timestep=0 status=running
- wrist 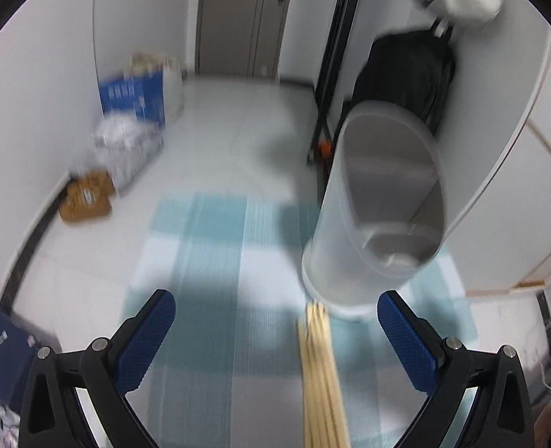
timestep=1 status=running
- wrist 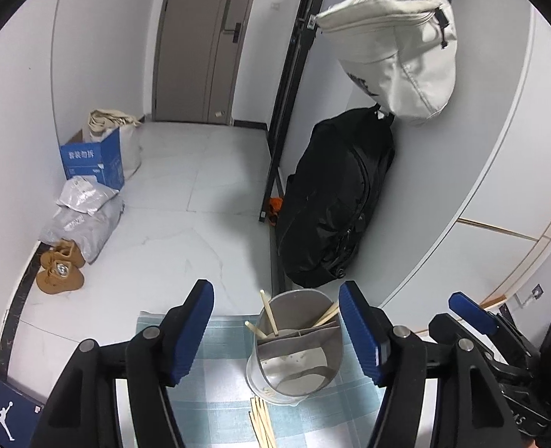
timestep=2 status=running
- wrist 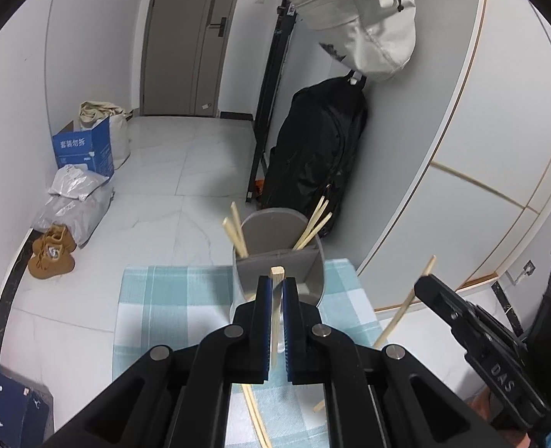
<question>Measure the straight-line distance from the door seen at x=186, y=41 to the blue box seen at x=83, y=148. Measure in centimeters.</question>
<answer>The segment joining the door seen at x=186, y=41 and the blue box seen at x=83, y=148 has a length of 156.0 cm.</answer>
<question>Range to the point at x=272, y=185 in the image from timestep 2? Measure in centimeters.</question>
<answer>In camera coordinates, the point at x=272, y=185 in the image from timestep 2 has a depth of 66.6 cm.</answer>
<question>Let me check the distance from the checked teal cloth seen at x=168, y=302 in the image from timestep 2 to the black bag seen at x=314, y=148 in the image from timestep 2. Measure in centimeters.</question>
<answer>The black bag seen at x=314, y=148 in the image from timestep 2 lies at a distance from the checked teal cloth seen at x=168, y=302 in the image from timestep 2 of about 39.8 cm.</answer>
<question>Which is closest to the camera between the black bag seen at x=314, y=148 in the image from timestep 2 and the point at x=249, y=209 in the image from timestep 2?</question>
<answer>Looking at the black bag seen at x=314, y=148 in the image from timestep 2 and the point at x=249, y=209 in the image from timestep 2, what sits nearer the lens is the black bag seen at x=314, y=148 in the image from timestep 2.</answer>
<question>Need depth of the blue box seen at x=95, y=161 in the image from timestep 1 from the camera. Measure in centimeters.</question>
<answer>The z-distance from the camera to the blue box seen at x=95, y=161 in the image from timestep 1 is 89.7 cm.</answer>
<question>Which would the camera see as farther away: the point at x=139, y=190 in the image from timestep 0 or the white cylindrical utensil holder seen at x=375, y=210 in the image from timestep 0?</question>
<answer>Of the point at x=139, y=190 in the image from timestep 0 and the white cylindrical utensil holder seen at x=375, y=210 in the image from timestep 0, the more remote from the camera is the point at x=139, y=190 in the image from timestep 0.</answer>
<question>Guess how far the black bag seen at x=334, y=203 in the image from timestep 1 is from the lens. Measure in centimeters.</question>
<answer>The picture puts the black bag seen at x=334, y=203 in the image from timestep 1 at a depth of 45.7 cm.</answer>
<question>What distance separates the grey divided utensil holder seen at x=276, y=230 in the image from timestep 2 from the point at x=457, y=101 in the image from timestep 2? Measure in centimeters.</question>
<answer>Going straight from the grey divided utensil holder seen at x=276, y=230 in the image from timestep 2 to the point at x=457, y=101 in the image from timestep 2 covers 36.3 cm.</answer>
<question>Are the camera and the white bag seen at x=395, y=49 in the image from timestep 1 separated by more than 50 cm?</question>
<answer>No</answer>
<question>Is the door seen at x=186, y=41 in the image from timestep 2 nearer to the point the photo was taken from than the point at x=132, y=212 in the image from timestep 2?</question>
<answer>No</answer>
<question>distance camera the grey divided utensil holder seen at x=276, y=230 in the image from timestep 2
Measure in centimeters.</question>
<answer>In camera coordinates, the grey divided utensil holder seen at x=276, y=230 in the image from timestep 2 has a depth of 29.4 cm.</answer>
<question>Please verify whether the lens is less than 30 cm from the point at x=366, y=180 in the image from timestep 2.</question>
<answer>No</answer>
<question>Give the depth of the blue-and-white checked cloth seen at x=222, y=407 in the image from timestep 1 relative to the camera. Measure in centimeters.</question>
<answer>The camera is separated from the blue-and-white checked cloth seen at x=222, y=407 in the image from timestep 1 by 27.0 cm.</answer>
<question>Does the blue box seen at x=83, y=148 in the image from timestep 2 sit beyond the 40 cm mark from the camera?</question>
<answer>Yes</answer>
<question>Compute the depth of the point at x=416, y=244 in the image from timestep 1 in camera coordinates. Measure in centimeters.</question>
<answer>The camera sees the point at x=416, y=244 in the image from timestep 1 at a depth of 38.2 cm.</answer>
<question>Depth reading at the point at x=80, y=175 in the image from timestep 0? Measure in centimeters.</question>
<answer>The point at x=80, y=175 in the image from timestep 0 sits 75.1 cm from the camera.</answer>
